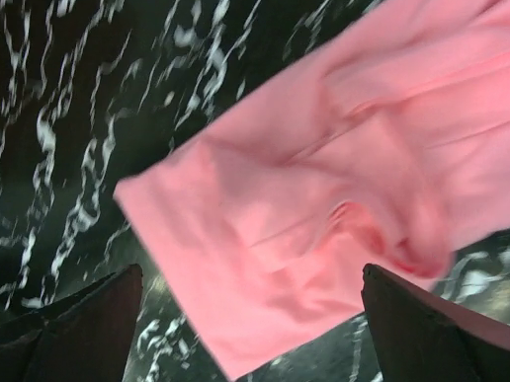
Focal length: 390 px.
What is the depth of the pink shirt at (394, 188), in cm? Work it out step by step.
Actual span ≈ 17.6 cm
Opposite edges: (317, 49), (442, 274)
Span in pixels = √((442 − 317)² + (274 − 49)²) = 257 px
Depth = focal length × actual span ÷ span in pixels = 390 × 17.6 ÷ 257 = 26.7 cm
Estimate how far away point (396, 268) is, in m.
0.247
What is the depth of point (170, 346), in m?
0.338
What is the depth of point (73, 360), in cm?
9.4
